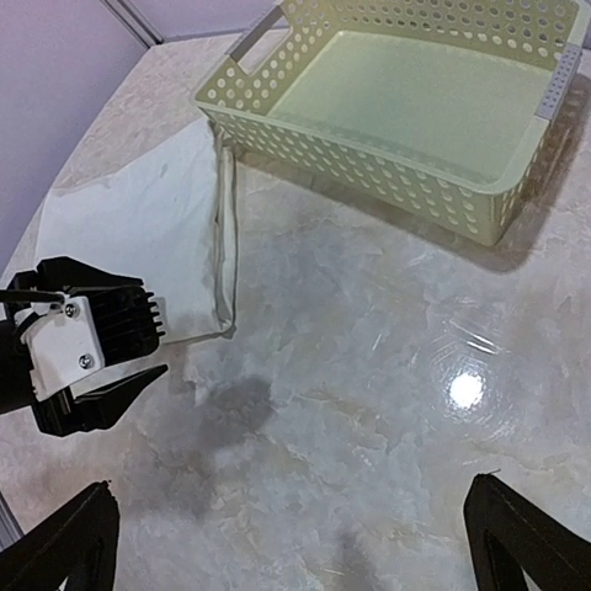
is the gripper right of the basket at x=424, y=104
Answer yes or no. No.
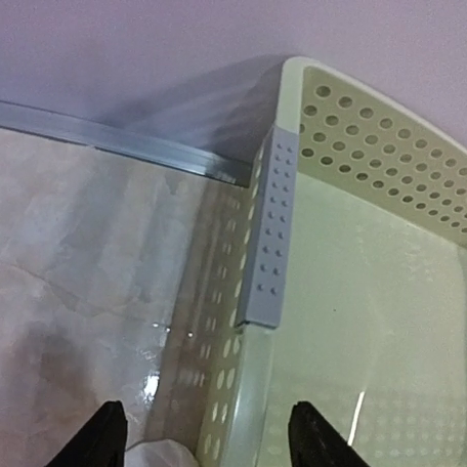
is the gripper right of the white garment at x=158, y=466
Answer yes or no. Yes.
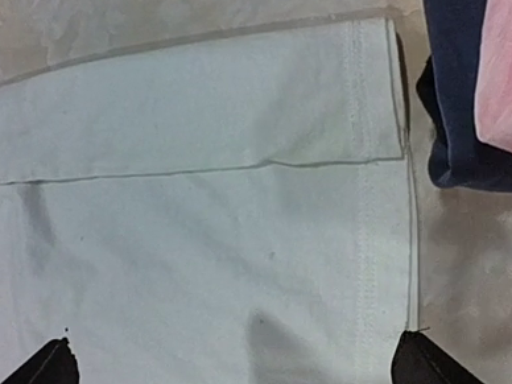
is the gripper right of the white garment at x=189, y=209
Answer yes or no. Yes.
